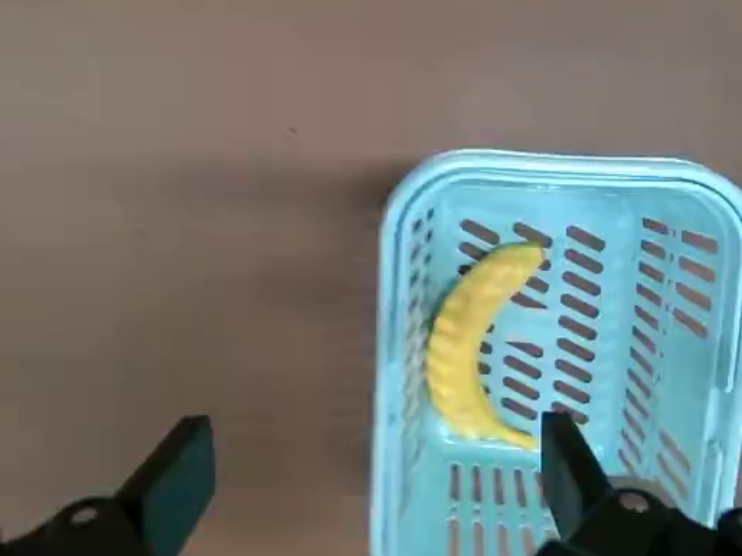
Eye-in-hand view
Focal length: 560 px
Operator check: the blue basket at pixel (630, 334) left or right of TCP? right
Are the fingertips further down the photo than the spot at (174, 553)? no
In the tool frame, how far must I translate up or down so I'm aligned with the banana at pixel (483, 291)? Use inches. down by 1.2 in
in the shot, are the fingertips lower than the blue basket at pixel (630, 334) yes
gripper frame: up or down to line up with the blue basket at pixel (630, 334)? down
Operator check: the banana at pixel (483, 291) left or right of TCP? right
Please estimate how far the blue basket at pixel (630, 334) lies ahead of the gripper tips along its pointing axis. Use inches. about 10.1 in
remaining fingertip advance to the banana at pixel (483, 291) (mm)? about 269 mm
